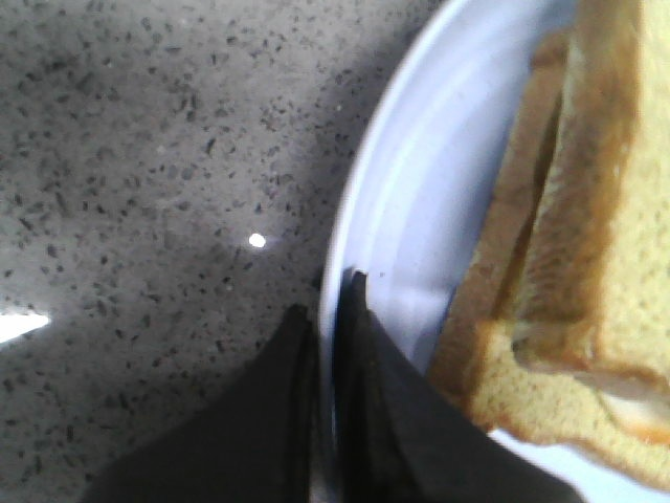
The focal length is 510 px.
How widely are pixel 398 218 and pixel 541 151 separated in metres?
0.041

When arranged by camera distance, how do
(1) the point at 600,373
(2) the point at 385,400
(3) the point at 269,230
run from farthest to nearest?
(3) the point at 269,230 → (1) the point at 600,373 → (2) the point at 385,400

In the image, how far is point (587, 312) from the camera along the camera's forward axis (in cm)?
9.8

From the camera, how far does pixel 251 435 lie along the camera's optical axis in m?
0.068

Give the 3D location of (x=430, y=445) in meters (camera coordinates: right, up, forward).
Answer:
(0.012, -0.028, 0.067)

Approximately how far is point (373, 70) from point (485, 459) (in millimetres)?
110

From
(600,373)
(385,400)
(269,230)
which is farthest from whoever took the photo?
(269,230)

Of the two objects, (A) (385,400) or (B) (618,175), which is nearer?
(A) (385,400)

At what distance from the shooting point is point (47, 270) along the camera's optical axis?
0.114 m

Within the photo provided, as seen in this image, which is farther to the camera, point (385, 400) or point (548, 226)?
point (548, 226)

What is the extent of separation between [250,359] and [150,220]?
4.3 cm

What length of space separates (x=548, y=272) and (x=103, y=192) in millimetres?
100

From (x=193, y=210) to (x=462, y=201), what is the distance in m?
0.076

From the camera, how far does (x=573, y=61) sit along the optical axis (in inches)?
4.63

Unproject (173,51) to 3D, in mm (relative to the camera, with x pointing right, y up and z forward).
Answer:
(-39, 43, 125)

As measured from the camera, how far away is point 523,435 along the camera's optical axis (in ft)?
0.454

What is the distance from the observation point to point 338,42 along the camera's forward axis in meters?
0.142

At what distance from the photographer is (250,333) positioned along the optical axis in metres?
0.132

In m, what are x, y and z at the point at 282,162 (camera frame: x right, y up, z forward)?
(-0.014, 0.017, 0.135)

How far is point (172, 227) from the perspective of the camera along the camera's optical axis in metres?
0.125

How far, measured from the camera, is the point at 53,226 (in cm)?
11.5

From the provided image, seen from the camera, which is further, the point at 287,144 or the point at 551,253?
the point at 287,144
